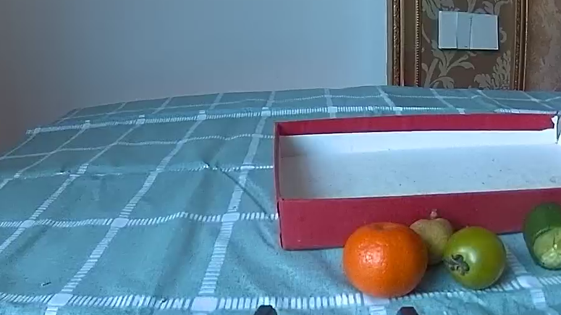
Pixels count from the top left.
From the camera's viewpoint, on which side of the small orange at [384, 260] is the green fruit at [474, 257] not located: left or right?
left
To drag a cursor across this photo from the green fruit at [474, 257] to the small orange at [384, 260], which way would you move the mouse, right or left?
left
